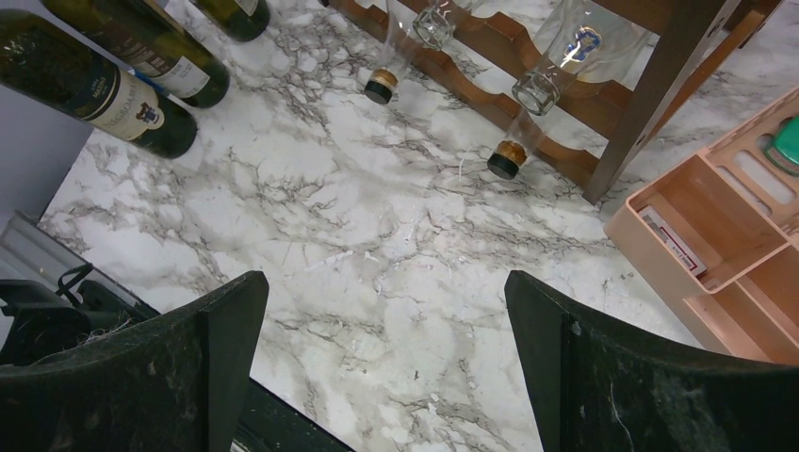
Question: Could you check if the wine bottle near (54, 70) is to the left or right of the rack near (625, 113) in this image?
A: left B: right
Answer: A

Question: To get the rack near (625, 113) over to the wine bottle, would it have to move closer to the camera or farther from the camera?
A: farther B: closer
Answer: A

